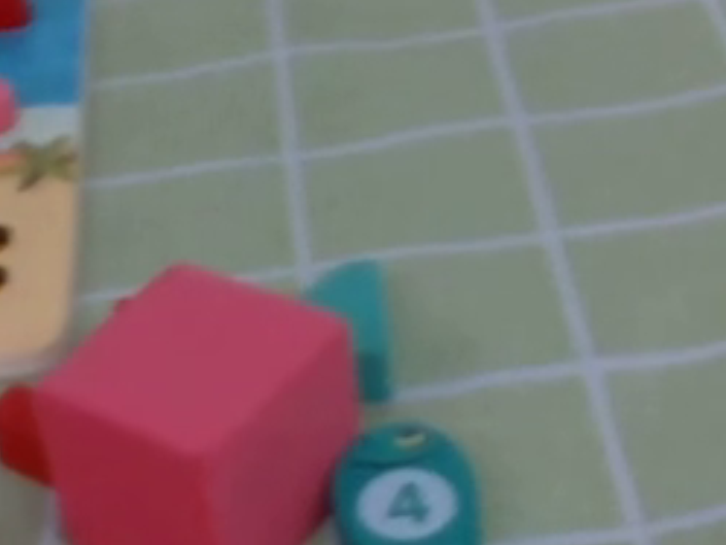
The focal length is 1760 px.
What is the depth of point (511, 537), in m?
0.29
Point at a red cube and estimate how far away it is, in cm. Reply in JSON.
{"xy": [199, 432], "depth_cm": 26.3}
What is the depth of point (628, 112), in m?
0.38
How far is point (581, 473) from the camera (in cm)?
30.2
